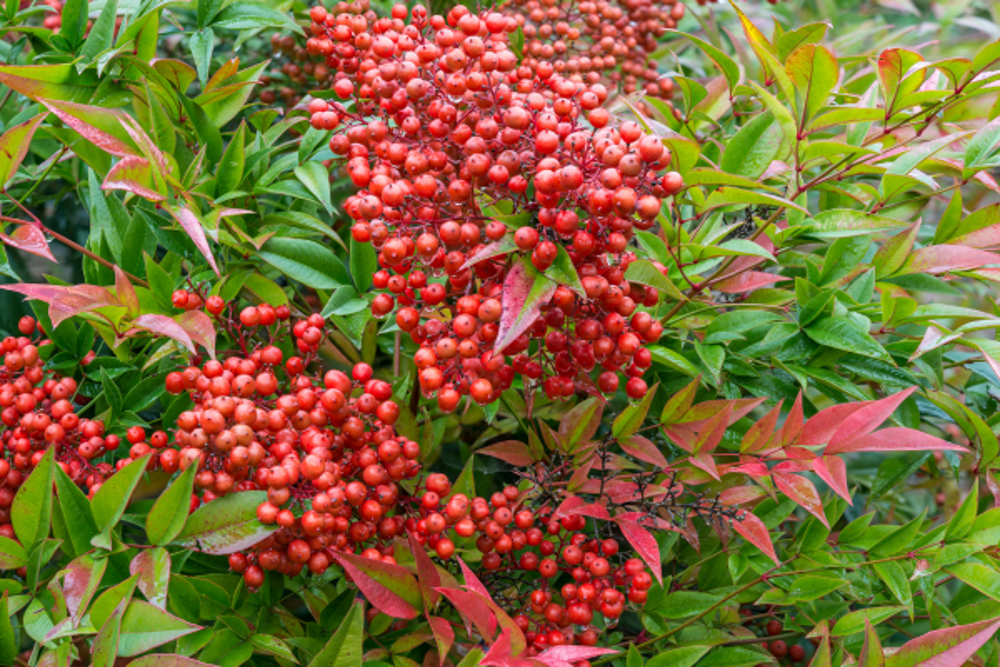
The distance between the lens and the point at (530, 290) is 12.4 in.
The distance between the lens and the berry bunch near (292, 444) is 14.0 in.
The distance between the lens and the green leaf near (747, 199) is 13.8 in.
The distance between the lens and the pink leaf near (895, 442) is 13.9 in.
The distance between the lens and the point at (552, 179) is 12.3 in.
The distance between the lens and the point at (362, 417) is 14.7 in.
